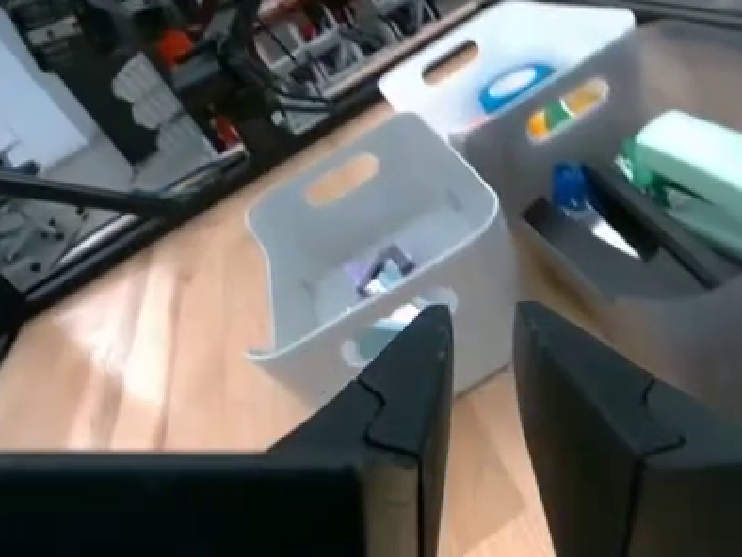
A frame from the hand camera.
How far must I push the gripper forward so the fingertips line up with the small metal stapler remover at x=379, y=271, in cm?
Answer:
29.6 cm
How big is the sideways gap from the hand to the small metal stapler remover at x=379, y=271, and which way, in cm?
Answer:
4.0 cm left
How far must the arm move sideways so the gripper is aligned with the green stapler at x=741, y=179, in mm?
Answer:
126 mm right
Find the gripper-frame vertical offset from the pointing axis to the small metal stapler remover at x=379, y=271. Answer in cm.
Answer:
12.7 cm down
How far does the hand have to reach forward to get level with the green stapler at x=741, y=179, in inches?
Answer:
6.1 in
